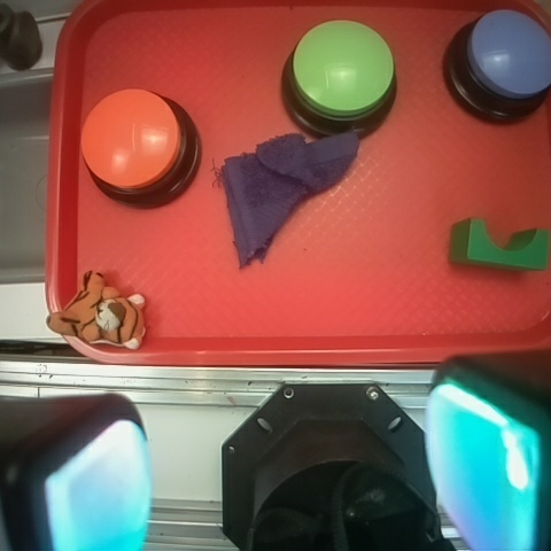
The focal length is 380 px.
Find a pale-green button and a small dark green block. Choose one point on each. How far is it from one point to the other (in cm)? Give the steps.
Pale-green button: pixel (343, 60), depth ≈ 26.4 cm
Small dark green block: pixel (471, 246), depth ≈ 26.0 cm
Difference across the image ≈ 15.9 cm
Depth difference = 26.4 - 26.0 = 0.4 cm
Straight-line distance = sqrt(difference across the image^2 + depth difference^2) = sqrt(15.9^2 + 0.4^2) = 15.9 cm
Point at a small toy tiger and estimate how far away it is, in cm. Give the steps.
Pixel: (99, 316)
Opposite edges: (90, 343), (108, 287)
Span in the image = sqrt((108 - 90)^2 + (343 - 287)^2) = 59 px
Real span ≈ 4.1 cm
Depth = focal length * real span / span in the image = 380 * 4.1 / 59 = 26.4 cm
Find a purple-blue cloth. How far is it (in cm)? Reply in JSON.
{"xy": [287, 171], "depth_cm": 27.1}
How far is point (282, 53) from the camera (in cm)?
30.2
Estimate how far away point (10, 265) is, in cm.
28.8
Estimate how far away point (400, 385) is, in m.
0.281
